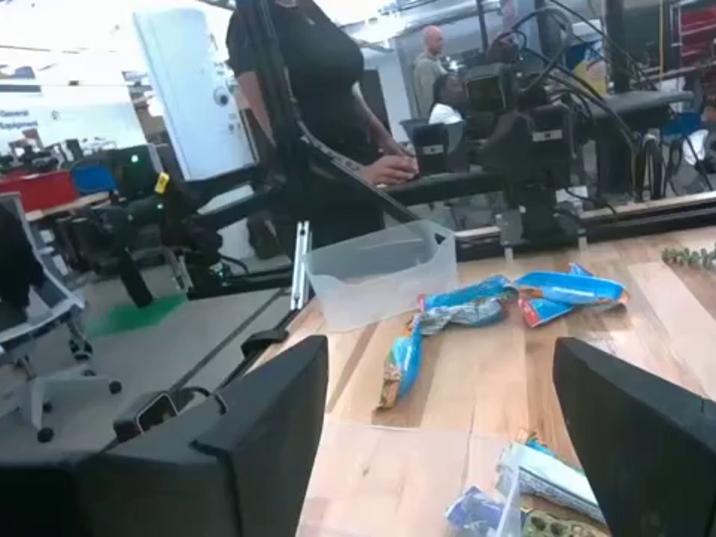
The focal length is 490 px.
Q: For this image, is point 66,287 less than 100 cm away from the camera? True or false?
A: False
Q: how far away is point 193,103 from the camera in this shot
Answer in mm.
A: About 3893 mm from the camera.
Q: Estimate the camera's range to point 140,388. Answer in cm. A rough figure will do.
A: It's 276 cm away.
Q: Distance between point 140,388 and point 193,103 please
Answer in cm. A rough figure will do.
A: Around 226 cm, point to point.
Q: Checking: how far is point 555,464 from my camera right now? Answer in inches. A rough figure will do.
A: 11 in.
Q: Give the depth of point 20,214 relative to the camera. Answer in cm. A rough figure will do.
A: Roughly 245 cm from the viewpoint.
